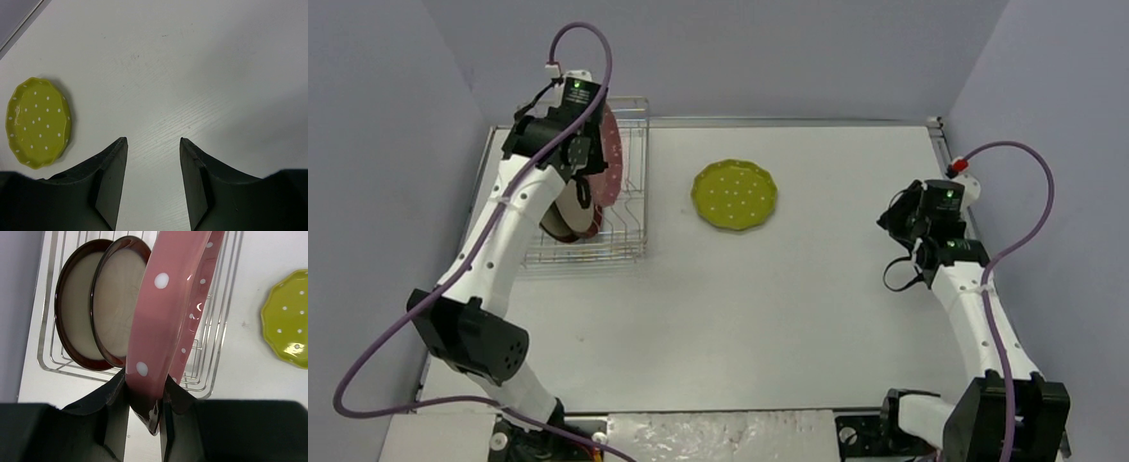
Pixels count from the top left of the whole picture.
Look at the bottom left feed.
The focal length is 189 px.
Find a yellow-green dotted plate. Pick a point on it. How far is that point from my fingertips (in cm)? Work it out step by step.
Where the fingertips would meet: at (145, 370), depth ≈ 14.9 cm
Yellow-green dotted plate: at (288, 325), depth ≈ 37.5 cm
Ahead = object depth - fingertip depth = 37.5 - 14.9 = 22.6 cm
Right of the fingertips ≈ 28.0 cm
Down from the fingertips ≈ -6.6 cm
Distance = √(ahead² + right² + down²) = √(22.6² + 28.0² + (-6.6)²) = 36.6 cm
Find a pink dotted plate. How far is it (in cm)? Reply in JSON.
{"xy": [163, 313], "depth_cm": 8.8}
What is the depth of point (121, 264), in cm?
27.6
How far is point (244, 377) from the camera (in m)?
0.399
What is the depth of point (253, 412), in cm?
3.3
